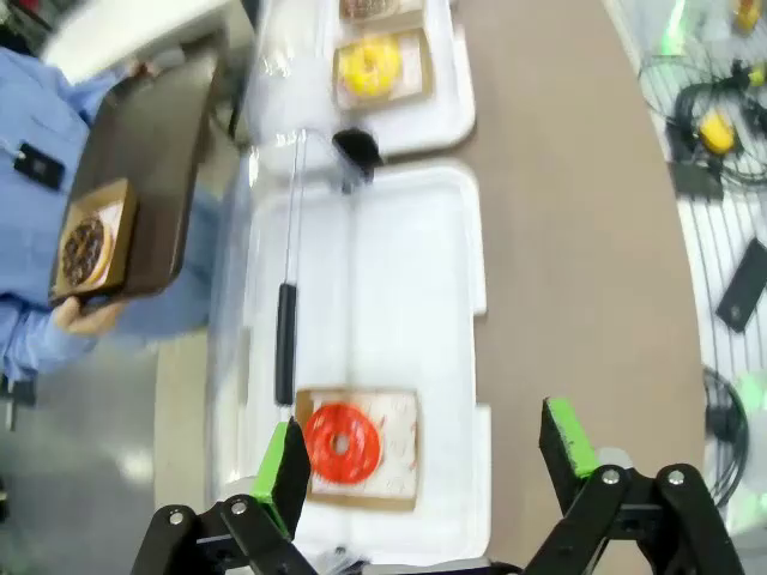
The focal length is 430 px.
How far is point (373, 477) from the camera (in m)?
0.44
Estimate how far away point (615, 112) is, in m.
0.52
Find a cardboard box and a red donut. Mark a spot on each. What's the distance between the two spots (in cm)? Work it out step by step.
Cardboard box: pixel (113, 200), depth ≈ 36.4 cm
Red donut: pixel (342, 437), depth ≈ 43.6 cm
Gap across the image ≈ 32.6 cm
Depth gap = 43.6 - 36.4 = 7.2 cm
Straight-line distance = sqrt(gap across the image^2 + depth gap^2) = sqrt(32.6^2 + 7.2^2) = 33.4 cm
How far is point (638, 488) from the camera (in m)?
0.08
